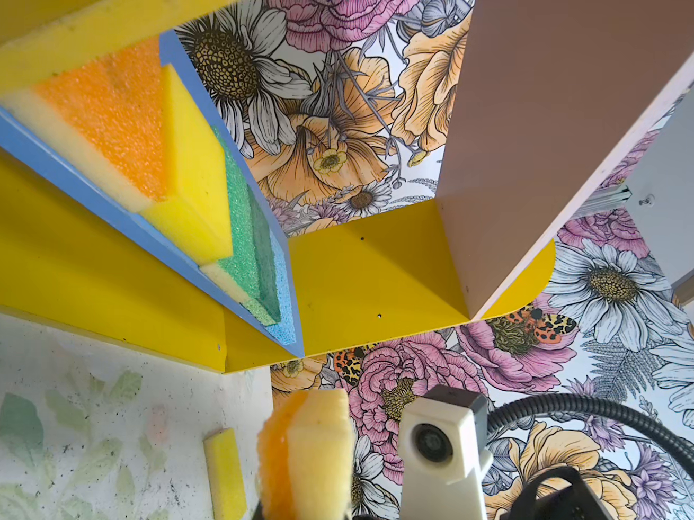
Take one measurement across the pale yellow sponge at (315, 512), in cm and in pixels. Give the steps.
Physical size ~ 1.8 cm
Edges: (263, 512), (348, 512)
Apparent size = 348 - 263 = 85 px
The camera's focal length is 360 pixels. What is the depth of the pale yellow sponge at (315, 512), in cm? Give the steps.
Depth = focal length * physical size / apparent size = 360 * 1.8 / 85 = 7.6 cm
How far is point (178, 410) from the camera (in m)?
0.448
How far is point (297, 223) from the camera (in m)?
0.860
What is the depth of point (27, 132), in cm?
12.6
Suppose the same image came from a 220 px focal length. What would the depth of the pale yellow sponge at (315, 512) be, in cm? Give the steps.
Depth = focal length * physical size / apparent size = 220 * 1.8 / 85 = 4.7 cm
